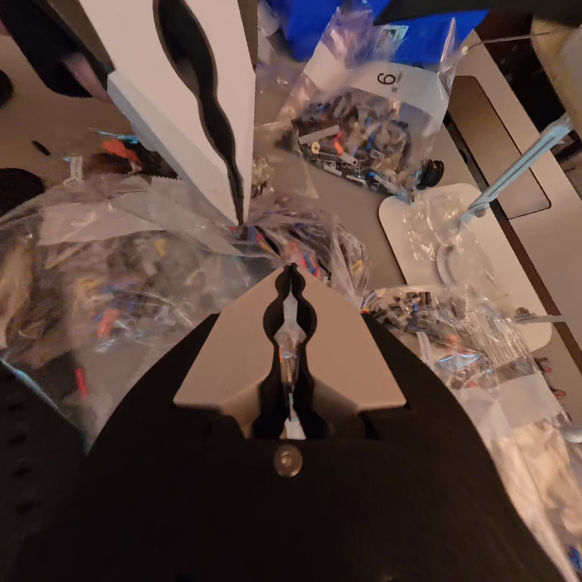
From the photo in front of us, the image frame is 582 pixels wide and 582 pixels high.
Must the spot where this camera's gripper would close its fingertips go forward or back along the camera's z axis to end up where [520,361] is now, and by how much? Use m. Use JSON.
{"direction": "forward", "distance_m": 0.097}

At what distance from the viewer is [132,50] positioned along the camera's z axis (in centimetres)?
7.9

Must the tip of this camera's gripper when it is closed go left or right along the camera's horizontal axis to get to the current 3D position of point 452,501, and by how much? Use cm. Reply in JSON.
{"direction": "right", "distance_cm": 2.9}

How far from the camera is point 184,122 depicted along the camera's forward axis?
92mm

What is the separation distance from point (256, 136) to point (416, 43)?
21.8 cm

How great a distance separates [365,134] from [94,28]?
0.289 metres

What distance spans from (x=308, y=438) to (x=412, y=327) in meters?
0.135

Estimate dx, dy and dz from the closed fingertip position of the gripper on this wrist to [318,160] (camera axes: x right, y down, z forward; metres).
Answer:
(0.033, -0.142, 0.139)

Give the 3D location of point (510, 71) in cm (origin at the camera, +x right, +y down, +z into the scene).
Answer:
(124.7, -124.7, 139.1)

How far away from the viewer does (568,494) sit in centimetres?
24.9

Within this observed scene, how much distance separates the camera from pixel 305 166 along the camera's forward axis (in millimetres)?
293

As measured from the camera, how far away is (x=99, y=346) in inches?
8.15

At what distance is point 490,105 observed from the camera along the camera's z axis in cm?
39.5

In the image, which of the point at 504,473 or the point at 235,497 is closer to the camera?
the point at 235,497

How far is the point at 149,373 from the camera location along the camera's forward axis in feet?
0.234

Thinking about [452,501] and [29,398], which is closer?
[452,501]

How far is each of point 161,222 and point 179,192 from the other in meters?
0.033

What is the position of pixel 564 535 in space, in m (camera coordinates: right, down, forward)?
(0.268, 0.239, 0.239)

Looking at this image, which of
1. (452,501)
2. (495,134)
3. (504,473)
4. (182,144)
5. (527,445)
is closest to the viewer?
(452,501)

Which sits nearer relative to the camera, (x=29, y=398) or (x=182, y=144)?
(x=182, y=144)

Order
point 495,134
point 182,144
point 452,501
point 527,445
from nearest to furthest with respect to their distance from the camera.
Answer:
point 452,501
point 182,144
point 527,445
point 495,134

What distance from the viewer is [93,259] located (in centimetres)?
21.2

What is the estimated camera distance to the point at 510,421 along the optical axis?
0.792 ft

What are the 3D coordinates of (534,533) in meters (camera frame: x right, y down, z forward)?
(0.183, 0.182, 0.184)

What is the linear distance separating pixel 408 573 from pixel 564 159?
7.064 feet

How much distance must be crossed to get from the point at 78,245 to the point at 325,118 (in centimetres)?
29.3

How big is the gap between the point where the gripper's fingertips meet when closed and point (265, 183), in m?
0.162
